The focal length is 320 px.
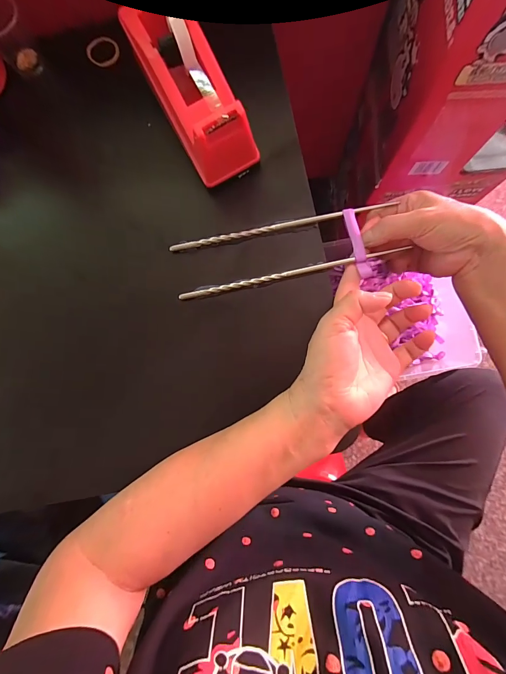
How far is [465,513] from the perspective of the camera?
18.40 inches

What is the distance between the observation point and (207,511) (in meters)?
0.243

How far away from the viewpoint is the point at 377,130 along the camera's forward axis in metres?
0.499

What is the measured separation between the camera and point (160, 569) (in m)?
0.244

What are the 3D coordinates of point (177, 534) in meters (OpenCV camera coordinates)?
(-0.056, 0.148, 0.241)

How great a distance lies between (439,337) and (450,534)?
40.5 cm

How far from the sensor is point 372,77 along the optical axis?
0.489 m

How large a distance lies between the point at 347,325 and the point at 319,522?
0.757 feet

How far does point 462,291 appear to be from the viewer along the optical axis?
0.296m

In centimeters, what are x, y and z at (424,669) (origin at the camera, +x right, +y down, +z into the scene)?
(9.8, 19.0, 18.5)

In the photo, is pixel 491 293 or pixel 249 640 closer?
pixel 249 640

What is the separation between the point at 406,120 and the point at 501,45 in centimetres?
10.6

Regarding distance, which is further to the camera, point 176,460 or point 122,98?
point 122,98

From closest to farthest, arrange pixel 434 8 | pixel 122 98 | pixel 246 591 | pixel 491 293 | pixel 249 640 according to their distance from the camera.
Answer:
pixel 249 640
pixel 246 591
pixel 491 293
pixel 434 8
pixel 122 98

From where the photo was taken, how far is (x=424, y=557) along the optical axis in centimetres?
28.2

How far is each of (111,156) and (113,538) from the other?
546 millimetres

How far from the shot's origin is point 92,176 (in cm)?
51.5

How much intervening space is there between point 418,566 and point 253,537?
0.153m

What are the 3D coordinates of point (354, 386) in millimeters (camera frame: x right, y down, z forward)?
(78, 38, 249)

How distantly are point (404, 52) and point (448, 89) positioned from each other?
4.60 inches

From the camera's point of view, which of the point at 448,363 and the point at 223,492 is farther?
the point at 448,363

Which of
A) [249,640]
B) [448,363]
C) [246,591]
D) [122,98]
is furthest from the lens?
[448,363]

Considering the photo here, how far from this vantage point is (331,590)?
23.5 cm
